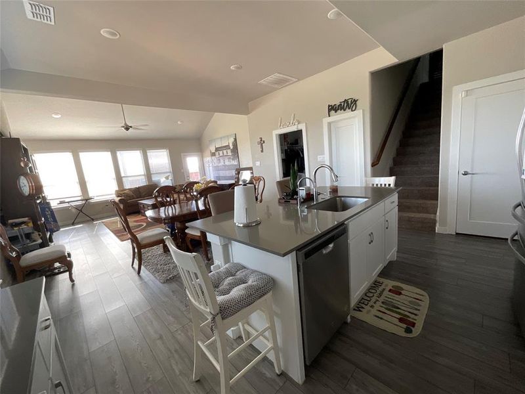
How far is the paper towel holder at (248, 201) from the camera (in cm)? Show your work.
Edge pixels: (242, 180), (250, 226)
Actual span ≈ 33.6 cm
Apparent span = √((250 - 242)² + (226 - 180)²) = 47 px
Focal length ≈ 210 px
Depth = focal length · actual span / apparent span = 210 · 33.6 / 47 = 150.1 cm
